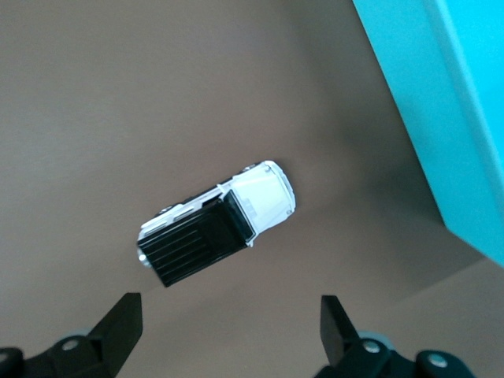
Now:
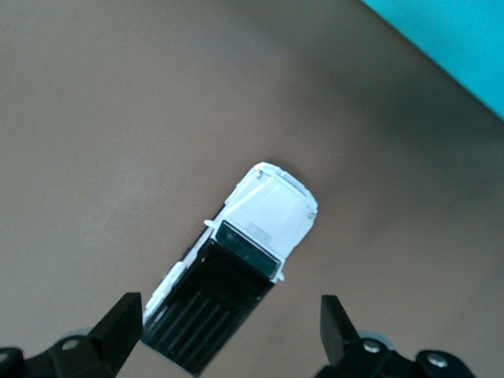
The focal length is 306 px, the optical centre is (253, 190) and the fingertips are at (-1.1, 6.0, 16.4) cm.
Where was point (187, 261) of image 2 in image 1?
[191, 206]
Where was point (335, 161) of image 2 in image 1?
[320, 182]
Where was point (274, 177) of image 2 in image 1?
[277, 175]
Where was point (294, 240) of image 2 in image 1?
[269, 223]
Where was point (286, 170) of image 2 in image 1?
[285, 173]
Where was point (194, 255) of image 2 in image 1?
[200, 205]
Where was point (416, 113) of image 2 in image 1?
[388, 176]
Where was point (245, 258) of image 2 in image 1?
[235, 221]
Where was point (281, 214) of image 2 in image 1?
[270, 202]
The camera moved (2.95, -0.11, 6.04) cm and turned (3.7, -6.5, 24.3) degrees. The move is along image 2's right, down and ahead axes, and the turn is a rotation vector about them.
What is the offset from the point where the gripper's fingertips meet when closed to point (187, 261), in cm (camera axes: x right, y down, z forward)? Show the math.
In image 1: (191, 206)
Lens distortion: small
Corrected for the turn = (191, 206) rotated by (-3.7, 6.5, -24.3) degrees = (241, 242)
Disparity in x = 241 - 187 = 54 px
Pixels from centre = 241 - 253 = -12 px
Depth = (focal length * move right - pixels from centre * move ahead) / disparity = (306 * 2.95 - (-12) * 6.04) / 54 = (902.7 - (-72.48)) / 54 = 975.18 / 54 = 18.1 cm
Right of the camera = (x - centre x) * depth / focal length = (187 - 253) * 18.1 / 306 = -3.9 cm
Down from the camera = (y - centre y) * depth / focal length = (261 - 190) * 18.1 / 306 = 4.2 cm
Offset = (right, down, depth) - fingertips = (-3.9, 4.2, 18.1) - (-1.1, 6.0, 16.4) = (-2.8, -1.8, 1.7) cm
Between the fingers? no
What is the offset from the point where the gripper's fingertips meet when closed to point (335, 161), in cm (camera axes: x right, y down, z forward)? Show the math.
In image 1: (320, 182)
Lens distortion: small
Corrected for the turn = (320, 182) rotated by (-3.7, 6.5, -24.3) degrees = (351, 166)
Disparity in x = 351 - 335 = 16 px
Pixels from centre = 351 - 253 = 98 px
Depth = (focal length * move right - pixels from centre * move ahead) / disparity = (306 * 2.95 - 98 * 6.04) / 16 = (902.7 - 591.92) / 16 = 310.78 / 16 = 19.4 cm
Right of the camera = (x - centre x) * depth / focal length = (335 - 253) * 19.4 / 306 = 5.2 cm
Down from the camera = (y - centre y) * depth / focal length = (161 - 190) * 19.4 / 306 = -1.8 cm
Offset = (right, down, depth) - fingertips = (5.2, -1.8, 19.4) - (-1.1, 6.0, 16.4) = (6.3, -7.8, 3.0) cm
Between the fingers? no
